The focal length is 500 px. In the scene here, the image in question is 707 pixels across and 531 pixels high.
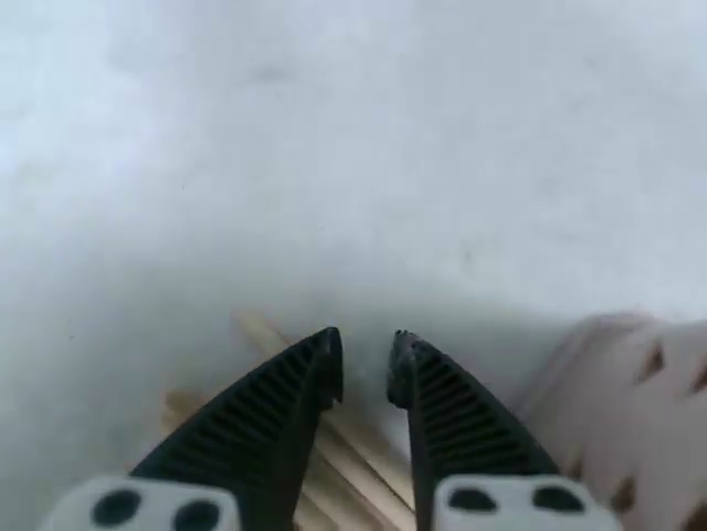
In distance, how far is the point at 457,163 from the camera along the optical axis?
0.148 m

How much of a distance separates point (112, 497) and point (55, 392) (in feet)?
0.231

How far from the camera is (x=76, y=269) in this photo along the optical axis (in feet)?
0.443

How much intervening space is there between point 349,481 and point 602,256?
0.317 ft

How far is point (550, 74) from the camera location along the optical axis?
15.4 centimetres

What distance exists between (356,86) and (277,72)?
0.077ft

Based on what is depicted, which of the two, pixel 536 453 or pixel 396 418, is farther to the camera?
pixel 396 418

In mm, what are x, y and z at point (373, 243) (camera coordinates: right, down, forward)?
(3, -6, 143)

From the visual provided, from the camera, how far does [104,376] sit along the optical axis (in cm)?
13.2

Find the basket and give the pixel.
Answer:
(630, 399)

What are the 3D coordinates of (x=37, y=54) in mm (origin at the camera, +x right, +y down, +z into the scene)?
(-94, -61, 143)

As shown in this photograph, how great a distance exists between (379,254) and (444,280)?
2.0cm

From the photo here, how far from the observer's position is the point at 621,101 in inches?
6.10

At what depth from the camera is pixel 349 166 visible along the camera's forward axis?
0.145 m

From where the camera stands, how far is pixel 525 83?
0.153 meters

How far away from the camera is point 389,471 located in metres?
0.134
